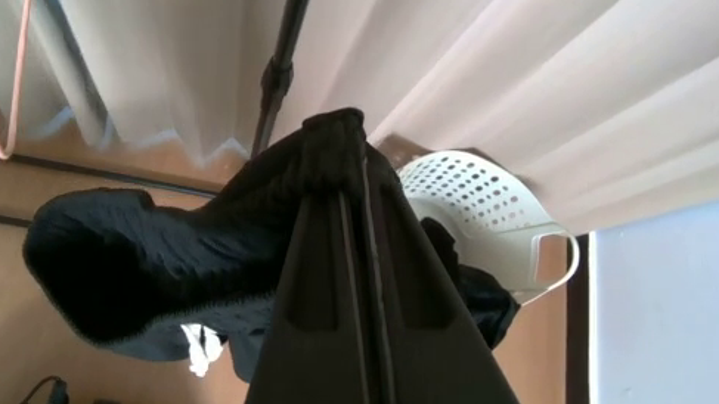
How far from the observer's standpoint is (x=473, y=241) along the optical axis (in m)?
1.39

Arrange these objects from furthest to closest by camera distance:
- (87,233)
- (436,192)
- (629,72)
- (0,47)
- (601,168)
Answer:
(436,192)
(601,168)
(0,47)
(629,72)
(87,233)

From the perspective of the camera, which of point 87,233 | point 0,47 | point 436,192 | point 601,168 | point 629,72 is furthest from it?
point 436,192

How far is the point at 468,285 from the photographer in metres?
1.10

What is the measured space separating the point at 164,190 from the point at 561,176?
1000 mm

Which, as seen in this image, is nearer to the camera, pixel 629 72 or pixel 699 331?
pixel 629 72

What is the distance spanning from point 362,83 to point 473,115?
22.7 centimetres

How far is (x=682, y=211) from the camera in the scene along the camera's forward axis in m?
1.23

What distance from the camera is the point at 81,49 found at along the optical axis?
80.2 cm

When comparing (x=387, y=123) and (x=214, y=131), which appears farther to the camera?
(x=214, y=131)

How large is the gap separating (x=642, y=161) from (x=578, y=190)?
0.20m

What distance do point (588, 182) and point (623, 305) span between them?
1.309ft

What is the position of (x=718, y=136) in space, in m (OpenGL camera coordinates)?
(0.629, 0.116, -0.905)

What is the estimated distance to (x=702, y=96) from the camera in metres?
0.80

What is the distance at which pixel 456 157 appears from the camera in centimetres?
119.0

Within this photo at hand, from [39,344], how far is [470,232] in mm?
1151

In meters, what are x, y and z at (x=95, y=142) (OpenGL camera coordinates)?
(-0.700, 0.159, -1.211)

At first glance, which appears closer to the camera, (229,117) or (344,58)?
(344,58)

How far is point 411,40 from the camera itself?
77.3 cm

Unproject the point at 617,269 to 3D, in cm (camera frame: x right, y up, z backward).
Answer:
(70.3, -18.4, -138.5)

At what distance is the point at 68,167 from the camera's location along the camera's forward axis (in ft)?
3.90

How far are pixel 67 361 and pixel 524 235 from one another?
3.782ft

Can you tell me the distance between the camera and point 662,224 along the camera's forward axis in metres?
1.28
